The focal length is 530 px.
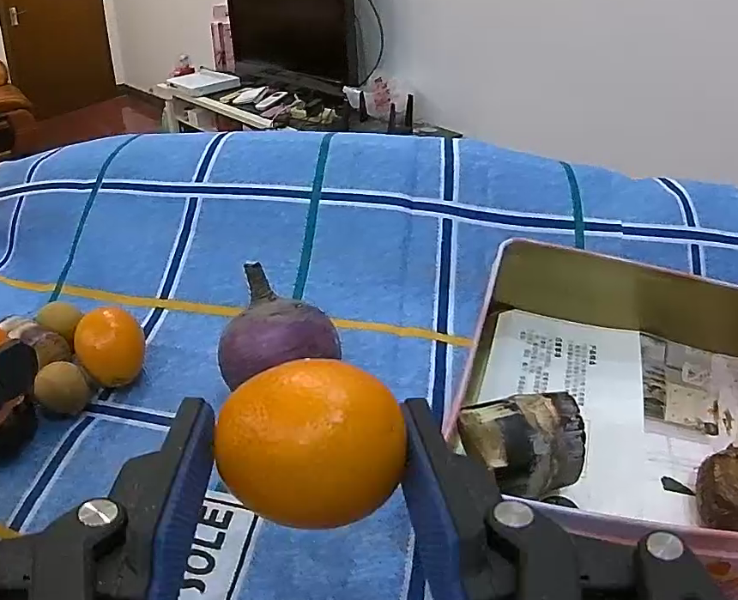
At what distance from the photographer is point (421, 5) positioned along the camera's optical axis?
1.439 m

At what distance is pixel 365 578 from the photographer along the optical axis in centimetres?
16.4

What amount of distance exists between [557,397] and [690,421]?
0.308 ft

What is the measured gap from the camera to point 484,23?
131.1 cm

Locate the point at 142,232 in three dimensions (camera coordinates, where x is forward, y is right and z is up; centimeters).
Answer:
(30.8, -14.1, 4.2)

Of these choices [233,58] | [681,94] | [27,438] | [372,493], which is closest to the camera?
[372,493]

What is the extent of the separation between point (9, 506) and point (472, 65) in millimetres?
1525

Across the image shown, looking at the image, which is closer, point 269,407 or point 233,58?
point 269,407

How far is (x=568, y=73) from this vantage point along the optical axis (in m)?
1.197

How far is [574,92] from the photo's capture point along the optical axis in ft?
3.969

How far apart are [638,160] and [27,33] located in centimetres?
426.9

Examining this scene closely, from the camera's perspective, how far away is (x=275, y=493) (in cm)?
9.4

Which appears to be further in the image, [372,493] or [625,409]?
[625,409]

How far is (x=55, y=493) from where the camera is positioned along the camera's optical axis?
0.179 meters

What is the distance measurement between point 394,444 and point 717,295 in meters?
0.222

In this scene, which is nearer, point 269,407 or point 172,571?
point 172,571

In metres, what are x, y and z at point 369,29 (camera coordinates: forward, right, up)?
(1.624, 0.022, 0.911)

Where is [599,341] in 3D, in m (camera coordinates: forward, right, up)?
(0.261, 0.123, -0.022)

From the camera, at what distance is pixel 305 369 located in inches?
4.16

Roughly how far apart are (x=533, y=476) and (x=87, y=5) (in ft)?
15.283

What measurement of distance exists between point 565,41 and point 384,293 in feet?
3.921

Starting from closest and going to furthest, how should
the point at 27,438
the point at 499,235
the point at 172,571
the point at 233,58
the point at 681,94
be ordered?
the point at 172,571 < the point at 27,438 < the point at 499,235 < the point at 681,94 < the point at 233,58

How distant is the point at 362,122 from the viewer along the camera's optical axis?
1.506 meters
